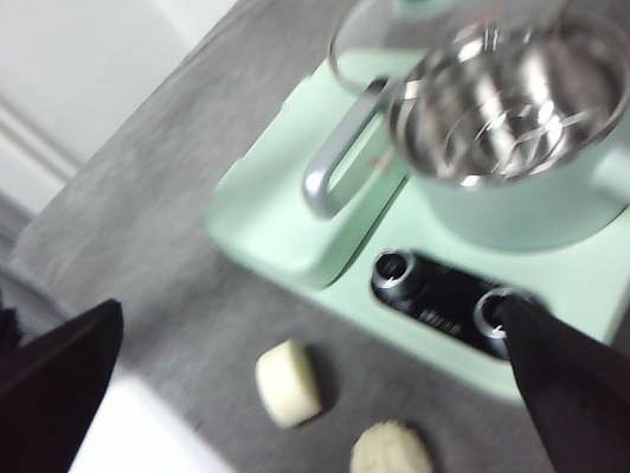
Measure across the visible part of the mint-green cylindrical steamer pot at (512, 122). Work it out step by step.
Physical size ≈ 14.8 cm
Edge pixels: (518, 30), (549, 246)
Size in pixels = √((549 - 518)² + (246 - 30)²) = 218 px
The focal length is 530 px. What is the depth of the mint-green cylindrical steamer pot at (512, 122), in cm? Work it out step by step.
Depth = focal length · physical size / size in pixels = 530 · 14.8 / 218 = 36.0 cm
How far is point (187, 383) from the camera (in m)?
0.509
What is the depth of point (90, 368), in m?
0.108
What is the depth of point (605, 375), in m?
0.086
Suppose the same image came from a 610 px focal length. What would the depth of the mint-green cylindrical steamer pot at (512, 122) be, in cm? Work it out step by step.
Depth = focal length · physical size / size in pixels = 610 · 14.8 / 218 = 41.4 cm
